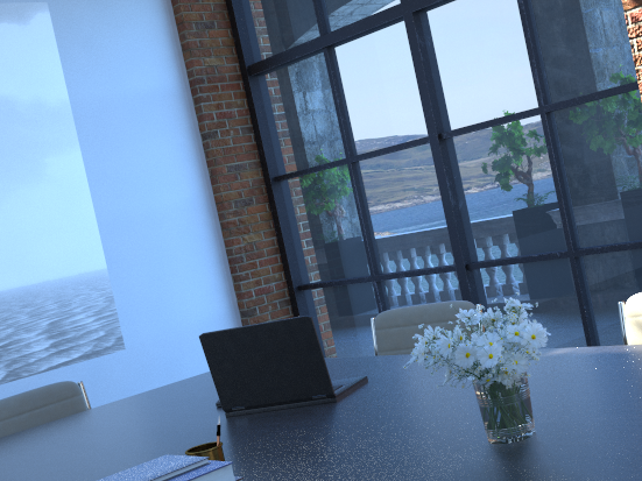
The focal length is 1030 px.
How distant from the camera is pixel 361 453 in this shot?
241 cm

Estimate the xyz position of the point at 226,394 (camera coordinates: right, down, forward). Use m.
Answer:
(-0.29, 0.48, 3.26)

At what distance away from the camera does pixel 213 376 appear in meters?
3.26

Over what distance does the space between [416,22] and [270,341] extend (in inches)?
146

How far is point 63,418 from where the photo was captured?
4.07 meters

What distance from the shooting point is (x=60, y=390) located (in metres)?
4.32

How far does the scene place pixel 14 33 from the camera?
270 inches

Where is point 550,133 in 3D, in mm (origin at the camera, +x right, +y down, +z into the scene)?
(1295, -606, 5747)

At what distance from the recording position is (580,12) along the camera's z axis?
548 cm

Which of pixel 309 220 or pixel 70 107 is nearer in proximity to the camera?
pixel 70 107

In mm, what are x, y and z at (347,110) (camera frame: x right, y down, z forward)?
(186, -892, 7075)

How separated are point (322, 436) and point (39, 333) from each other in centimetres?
441

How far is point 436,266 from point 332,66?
156 centimetres

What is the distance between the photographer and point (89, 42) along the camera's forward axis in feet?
23.5

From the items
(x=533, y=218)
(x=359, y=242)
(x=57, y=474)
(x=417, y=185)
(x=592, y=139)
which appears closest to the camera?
(x=57, y=474)

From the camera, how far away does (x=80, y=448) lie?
332 cm

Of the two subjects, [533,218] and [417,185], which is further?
[417,185]

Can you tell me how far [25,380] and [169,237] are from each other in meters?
1.40

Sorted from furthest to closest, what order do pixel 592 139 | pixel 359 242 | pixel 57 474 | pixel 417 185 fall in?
pixel 359 242
pixel 417 185
pixel 592 139
pixel 57 474

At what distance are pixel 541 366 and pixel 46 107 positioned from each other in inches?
189

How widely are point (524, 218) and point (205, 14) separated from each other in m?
3.01

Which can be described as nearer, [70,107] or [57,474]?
[57,474]

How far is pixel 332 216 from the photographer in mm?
7403
